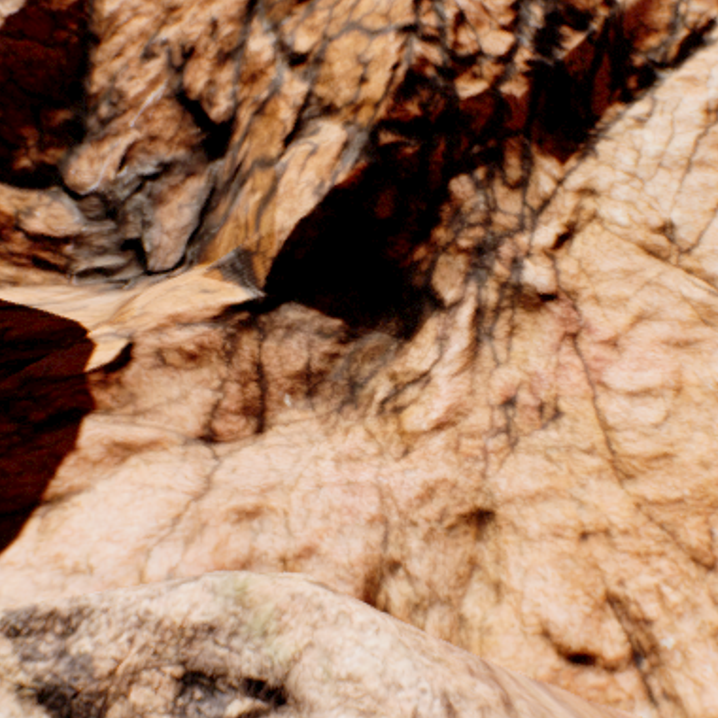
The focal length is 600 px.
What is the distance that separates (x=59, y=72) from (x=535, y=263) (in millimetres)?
12799

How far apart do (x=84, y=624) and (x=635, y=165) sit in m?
12.6

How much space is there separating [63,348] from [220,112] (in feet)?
24.0

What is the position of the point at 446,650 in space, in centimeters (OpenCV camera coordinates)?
(73, 239, 487)

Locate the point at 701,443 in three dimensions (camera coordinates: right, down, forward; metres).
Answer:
(5.37, 1.32, 9.15)

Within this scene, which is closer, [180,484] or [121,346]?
[180,484]

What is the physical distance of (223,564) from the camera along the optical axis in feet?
23.9

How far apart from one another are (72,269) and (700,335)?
43.7 ft

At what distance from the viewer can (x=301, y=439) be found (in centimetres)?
985

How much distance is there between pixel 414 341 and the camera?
11.8 metres

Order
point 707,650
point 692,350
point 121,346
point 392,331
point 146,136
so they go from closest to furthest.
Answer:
point 707,650 → point 121,346 → point 692,350 → point 392,331 → point 146,136

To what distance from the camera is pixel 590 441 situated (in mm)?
9264

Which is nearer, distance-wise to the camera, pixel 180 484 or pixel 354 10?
pixel 180 484

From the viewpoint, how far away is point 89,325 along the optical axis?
10833 mm

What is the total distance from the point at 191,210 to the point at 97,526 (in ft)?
28.4

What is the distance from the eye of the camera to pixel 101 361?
29.3ft

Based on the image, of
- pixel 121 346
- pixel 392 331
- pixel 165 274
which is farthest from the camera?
pixel 165 274

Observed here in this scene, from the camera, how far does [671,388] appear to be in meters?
9.71

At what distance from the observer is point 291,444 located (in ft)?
31.6

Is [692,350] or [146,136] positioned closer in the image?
[692,350]

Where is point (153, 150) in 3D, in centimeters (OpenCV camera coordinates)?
(-483, -495, 1474)

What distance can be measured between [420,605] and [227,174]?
391 inches

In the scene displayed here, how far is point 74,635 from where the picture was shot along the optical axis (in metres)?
5.08
